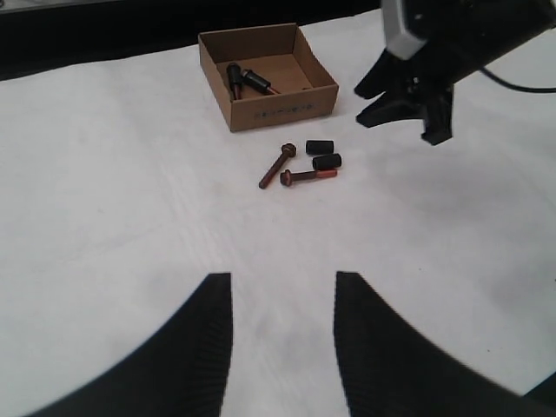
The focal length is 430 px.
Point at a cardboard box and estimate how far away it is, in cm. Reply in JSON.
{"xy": [276, 51], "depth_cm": 63.6}
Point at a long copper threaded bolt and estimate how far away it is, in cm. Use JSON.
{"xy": [288, 149], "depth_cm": 51.6}
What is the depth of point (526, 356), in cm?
41.4
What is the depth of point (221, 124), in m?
0.544
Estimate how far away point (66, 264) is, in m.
0.411
